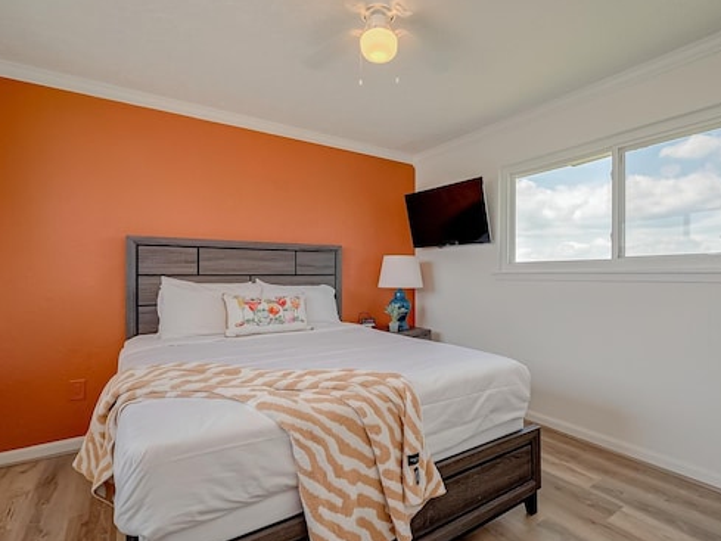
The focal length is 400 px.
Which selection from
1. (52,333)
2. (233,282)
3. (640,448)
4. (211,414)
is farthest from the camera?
(233,282)

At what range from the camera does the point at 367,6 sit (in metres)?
1.87

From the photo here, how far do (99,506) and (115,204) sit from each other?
189cm

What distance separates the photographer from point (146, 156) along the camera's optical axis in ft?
10.2

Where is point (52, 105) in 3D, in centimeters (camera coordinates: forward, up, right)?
(282, 106, -196)

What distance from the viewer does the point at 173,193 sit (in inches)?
125

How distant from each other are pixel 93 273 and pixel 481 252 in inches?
117

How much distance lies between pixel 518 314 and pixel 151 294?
2.78 metres

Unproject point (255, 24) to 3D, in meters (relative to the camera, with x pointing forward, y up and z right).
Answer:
(2.13, 1.26, -0.52)

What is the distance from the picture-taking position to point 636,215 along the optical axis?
2484 millimetres

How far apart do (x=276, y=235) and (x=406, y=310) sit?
1391 mm

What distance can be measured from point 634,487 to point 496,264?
1857 millimetres

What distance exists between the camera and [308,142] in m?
3.73

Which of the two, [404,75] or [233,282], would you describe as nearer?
[404,75]

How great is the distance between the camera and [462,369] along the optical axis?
1767 mm

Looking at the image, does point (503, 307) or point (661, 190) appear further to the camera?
point (503, 307)

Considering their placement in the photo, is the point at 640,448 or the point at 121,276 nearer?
the point at 640,448

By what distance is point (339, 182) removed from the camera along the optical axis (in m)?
3.91

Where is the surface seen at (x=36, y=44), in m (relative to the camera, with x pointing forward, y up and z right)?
(2.47, 1.27, -1.80)

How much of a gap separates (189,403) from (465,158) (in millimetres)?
3177

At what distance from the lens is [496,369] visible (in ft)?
5.98

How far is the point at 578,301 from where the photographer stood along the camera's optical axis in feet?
8.94

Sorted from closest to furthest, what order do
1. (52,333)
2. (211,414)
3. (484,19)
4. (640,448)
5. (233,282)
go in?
(211,414)
(484,19)
(640,448)
(52,333)
(233,282)
